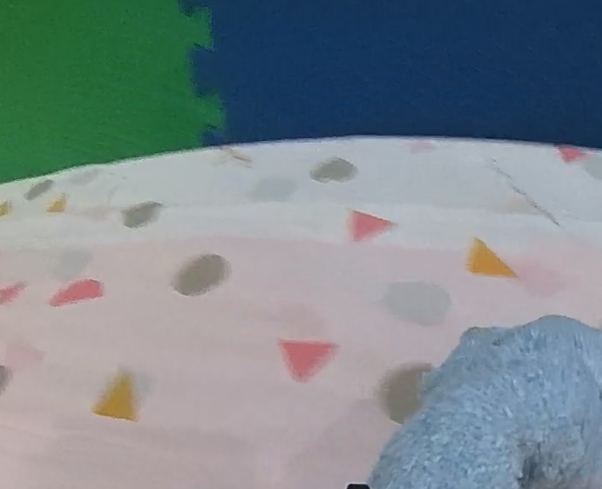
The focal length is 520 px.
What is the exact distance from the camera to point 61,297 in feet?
0.989

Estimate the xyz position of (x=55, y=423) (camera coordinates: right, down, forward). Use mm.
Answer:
(-119, 75, 216)

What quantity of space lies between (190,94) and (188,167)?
71 mm

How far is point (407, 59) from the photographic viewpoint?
0.370 metres

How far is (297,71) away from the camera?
0.400m

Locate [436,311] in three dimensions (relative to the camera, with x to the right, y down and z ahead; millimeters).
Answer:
(62, 31, 234)

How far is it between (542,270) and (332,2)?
0.819 ft

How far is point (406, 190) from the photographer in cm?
32.9

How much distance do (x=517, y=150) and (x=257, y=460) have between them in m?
0.290

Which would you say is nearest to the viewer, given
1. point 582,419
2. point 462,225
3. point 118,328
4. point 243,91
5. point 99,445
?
point 582,419

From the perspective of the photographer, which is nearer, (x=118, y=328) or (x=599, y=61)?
(x=118, y=328)

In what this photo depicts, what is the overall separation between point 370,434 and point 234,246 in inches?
6.11

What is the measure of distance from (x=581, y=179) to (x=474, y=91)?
10.4 centimetres

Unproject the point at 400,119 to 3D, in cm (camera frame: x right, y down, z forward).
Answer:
(7.3, -9.8, 39.4)

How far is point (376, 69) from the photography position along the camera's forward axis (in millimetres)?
381

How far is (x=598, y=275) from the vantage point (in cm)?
23.8

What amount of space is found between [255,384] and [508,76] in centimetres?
28.7

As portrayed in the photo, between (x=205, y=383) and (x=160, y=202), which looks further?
(x=160, y=202)

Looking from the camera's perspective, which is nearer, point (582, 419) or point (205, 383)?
point (582, 419)

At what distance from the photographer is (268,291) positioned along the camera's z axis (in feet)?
0.874

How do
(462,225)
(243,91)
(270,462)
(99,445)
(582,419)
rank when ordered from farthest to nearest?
(243,91) > (462,225) > (99,445) > (270,462) > (582,419)

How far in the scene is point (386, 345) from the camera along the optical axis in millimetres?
220

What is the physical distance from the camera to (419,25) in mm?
355
